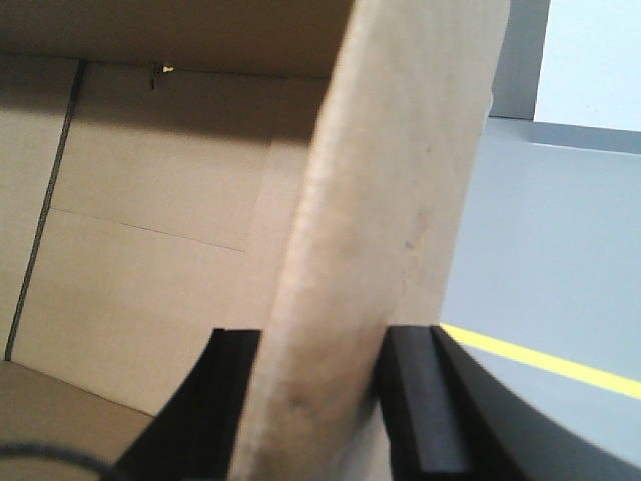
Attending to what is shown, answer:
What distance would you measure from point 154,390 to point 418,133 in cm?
30.8

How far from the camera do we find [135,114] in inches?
15.07

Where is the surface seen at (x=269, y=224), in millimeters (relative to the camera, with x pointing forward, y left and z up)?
(345, 34, 0)

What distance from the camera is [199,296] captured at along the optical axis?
0.360 m

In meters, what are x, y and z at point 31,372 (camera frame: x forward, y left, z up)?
(0.397, 0.229, -0.117)

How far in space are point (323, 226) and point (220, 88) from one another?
31.7 centimetres

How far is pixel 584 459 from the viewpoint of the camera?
0.064 m

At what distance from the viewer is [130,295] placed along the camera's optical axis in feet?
1.239

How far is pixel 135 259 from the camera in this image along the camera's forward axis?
1.231 ft

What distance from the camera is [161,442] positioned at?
0.075 meters

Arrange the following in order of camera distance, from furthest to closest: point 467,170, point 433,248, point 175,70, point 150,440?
1. point 175,70
2. point 467,170
3. point 433,248
4. point 150,440

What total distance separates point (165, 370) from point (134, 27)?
9.30 inches

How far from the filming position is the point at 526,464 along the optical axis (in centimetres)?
6.2

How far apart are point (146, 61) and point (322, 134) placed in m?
0.313

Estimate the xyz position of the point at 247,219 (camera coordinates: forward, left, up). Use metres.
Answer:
(0.354, 0.051, 0.004)

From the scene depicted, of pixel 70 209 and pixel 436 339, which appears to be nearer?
pixel 436 339

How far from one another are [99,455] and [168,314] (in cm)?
10.1

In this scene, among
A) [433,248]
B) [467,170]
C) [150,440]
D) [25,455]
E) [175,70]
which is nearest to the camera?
[150,440]

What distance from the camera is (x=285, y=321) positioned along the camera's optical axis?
0.253 ft

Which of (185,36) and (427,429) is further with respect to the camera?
(185,36)

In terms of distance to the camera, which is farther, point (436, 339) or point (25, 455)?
point (25, 455)

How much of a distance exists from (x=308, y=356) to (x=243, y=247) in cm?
28.3

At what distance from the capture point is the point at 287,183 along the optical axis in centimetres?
35.3
